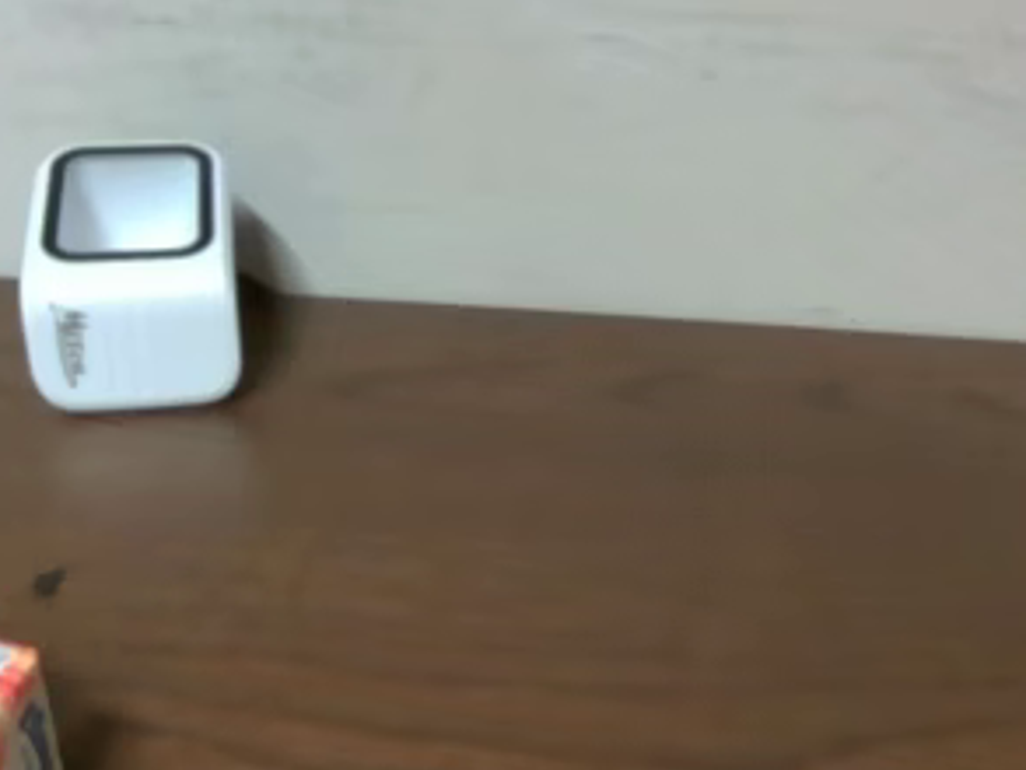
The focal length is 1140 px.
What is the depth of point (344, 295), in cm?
62.2
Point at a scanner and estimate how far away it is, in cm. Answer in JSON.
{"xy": [134, 274], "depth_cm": 47.7}
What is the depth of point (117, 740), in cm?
33.0
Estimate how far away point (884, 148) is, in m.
0.565
